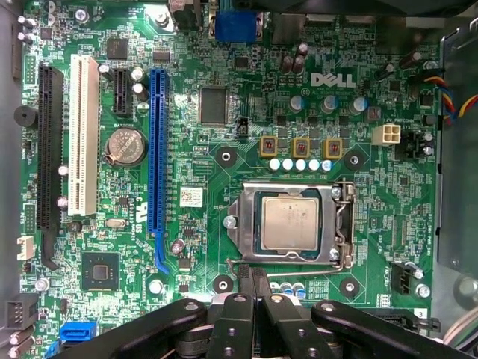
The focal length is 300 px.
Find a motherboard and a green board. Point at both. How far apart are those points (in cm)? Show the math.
Motherboard: pixel (199, 146), depth: about 17.2 cm
Green board: pixel (396, 188), depth: about 17.4 cm
Offset in the image plane: about 11.8 cm
Depth offset = 17.4 - 17.2 = 0.2 cm
Total distance = sqrt(offset in the image plane^2 + depth offset^2) = sqrt(11.8^2 + 0.2^2) = 11.8 cm
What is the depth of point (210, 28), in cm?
16.9
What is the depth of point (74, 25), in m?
0.17
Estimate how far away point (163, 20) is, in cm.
16.8
